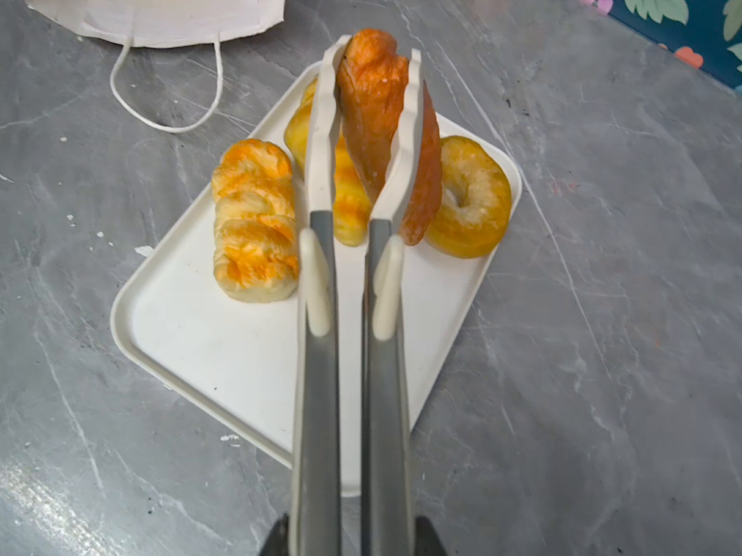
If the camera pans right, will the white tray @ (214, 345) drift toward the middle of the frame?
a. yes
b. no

b

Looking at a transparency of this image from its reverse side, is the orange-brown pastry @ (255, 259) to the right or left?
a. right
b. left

a

